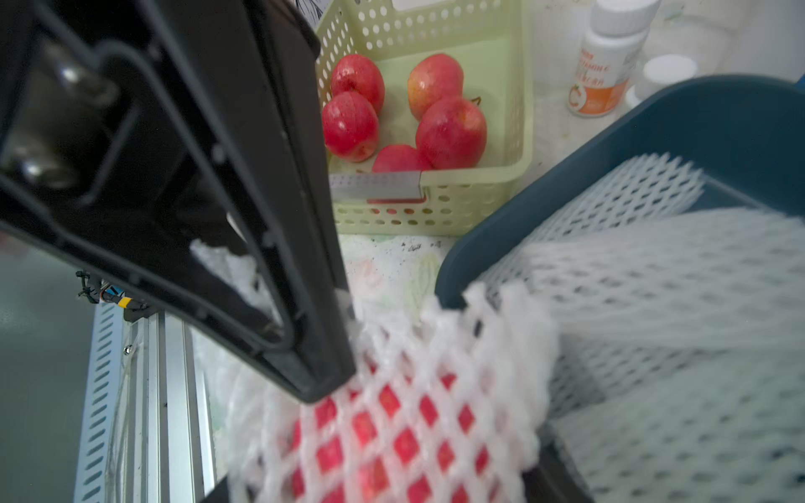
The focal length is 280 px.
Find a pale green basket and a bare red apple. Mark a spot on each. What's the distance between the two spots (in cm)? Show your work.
Pale green basket: at (473, 30), depth ~ 34.6 cm
Bare red apple: at (437, 76), depth ~ 26.7 cm
Offset across the image ~ 11.7 cm
Depth offset = 34.6 - 26.7 = 7.9 cm
Straight-line distance = sqrt(offset across the image**2 + depth offset**2) = sqrt(11.7**2 + 7.9**2) = 14.1 cm
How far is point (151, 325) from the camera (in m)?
0.30
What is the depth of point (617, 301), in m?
0.12
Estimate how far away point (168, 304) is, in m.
0.07
